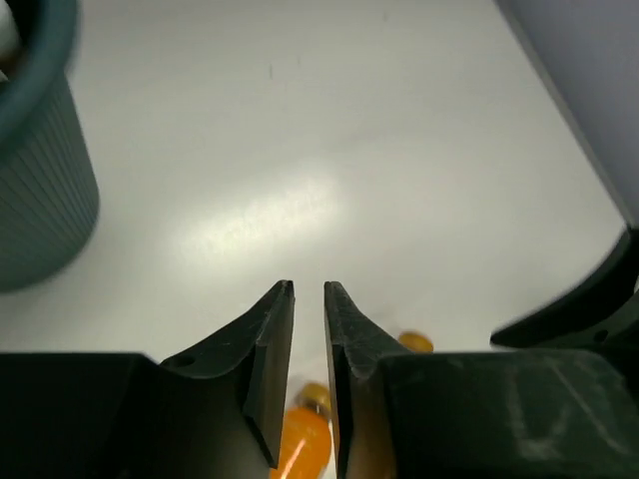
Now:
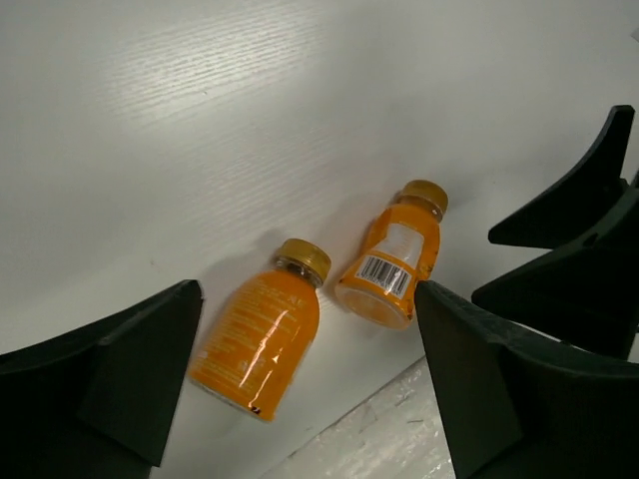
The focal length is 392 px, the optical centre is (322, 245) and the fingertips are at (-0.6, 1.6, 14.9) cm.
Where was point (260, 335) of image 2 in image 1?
[284, 461]
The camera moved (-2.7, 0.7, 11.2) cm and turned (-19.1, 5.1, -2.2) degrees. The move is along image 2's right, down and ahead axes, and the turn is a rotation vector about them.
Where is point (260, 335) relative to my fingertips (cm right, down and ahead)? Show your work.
Same point in image 1: (284, 461)
Lens distortion: small, but the parallax is too slight for a reliable depth
Depth by eye ~ 23.6 cm
Right of the camera = (x - centre x) * depth / focal length = (260 - 322) * 23.6 / 392 = -3.7 cm
Down from the camera = (y - centre y) * depth / focal length = (335 - 245) * 23.6 / 392 = 5.4 cm
Offset = (right, down, depth) - fingertips = (-3.7, 5.4, 23.6) - (-0.6, 1.6, 14.9) = (-3.1, 3.8, 8.7) cm
If I closed now, would that point be between the fingertips? no
